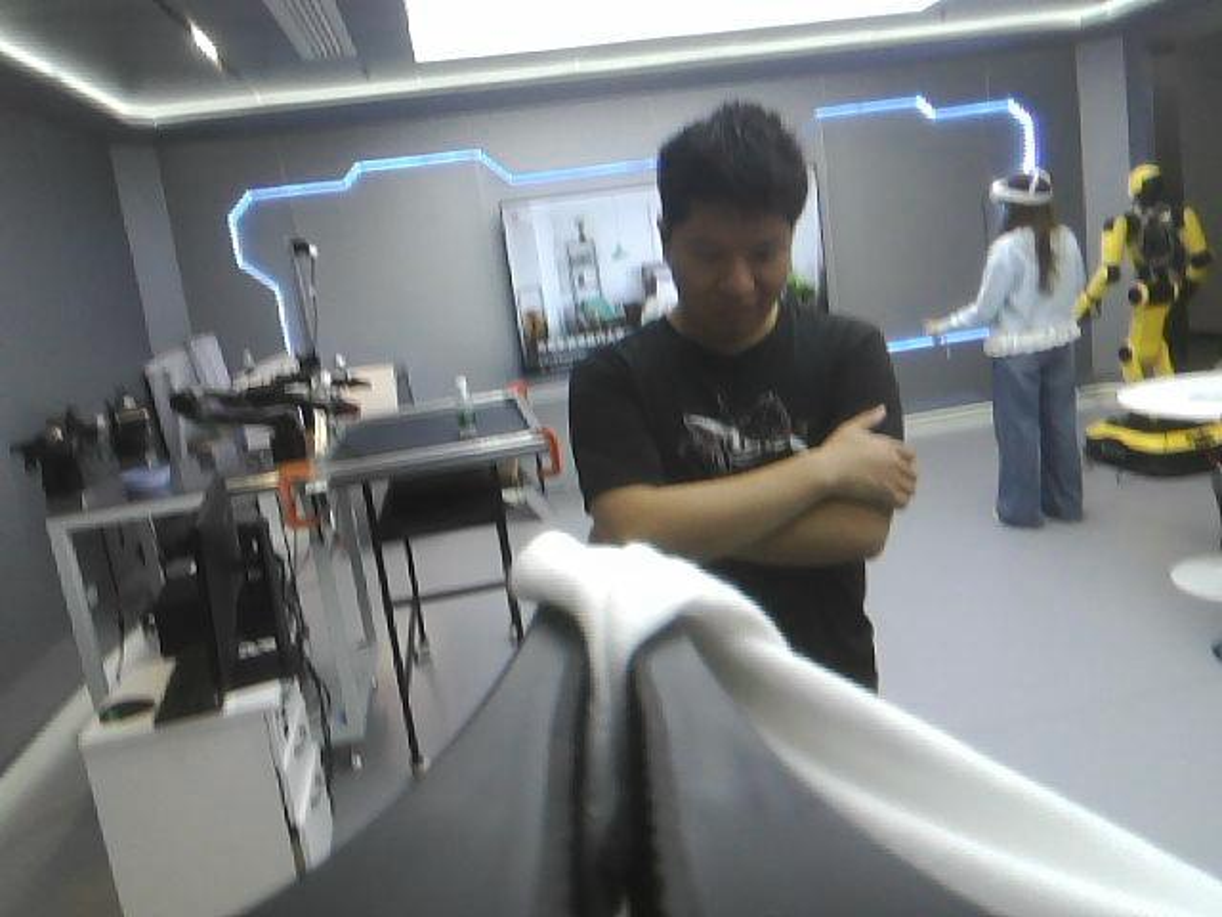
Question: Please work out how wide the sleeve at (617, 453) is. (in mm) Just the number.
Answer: 85

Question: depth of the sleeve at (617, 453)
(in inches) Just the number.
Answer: 40

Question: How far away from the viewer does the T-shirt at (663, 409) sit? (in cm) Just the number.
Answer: 105

